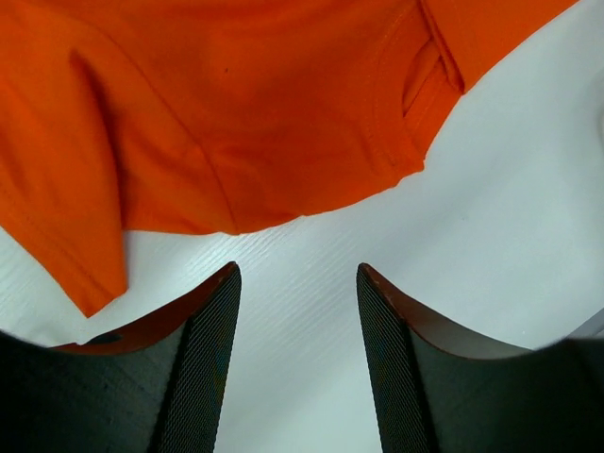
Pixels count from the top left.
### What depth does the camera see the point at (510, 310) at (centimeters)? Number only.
29.0

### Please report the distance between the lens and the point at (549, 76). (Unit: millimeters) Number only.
233

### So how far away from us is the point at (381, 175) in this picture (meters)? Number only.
0.222

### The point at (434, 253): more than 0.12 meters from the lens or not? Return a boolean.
True

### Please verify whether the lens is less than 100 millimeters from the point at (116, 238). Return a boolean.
False

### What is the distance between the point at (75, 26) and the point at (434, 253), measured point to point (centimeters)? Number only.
24.5

